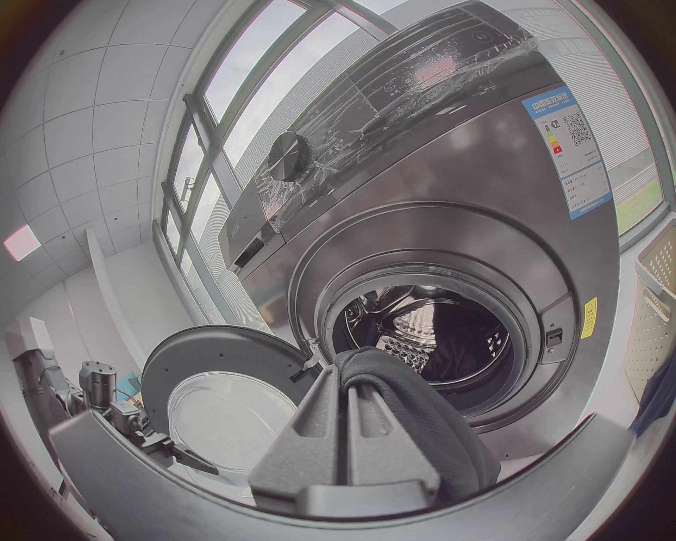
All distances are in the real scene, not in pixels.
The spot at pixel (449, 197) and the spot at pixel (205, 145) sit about 78.2 in from each other.
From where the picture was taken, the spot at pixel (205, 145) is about 47.6 in away.
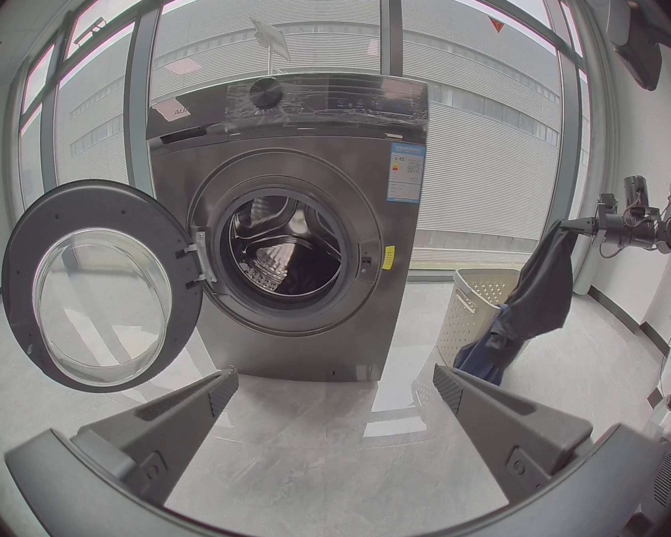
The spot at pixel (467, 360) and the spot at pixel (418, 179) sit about 21.3 in from each other.
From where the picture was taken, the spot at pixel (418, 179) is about 14.4 in away.
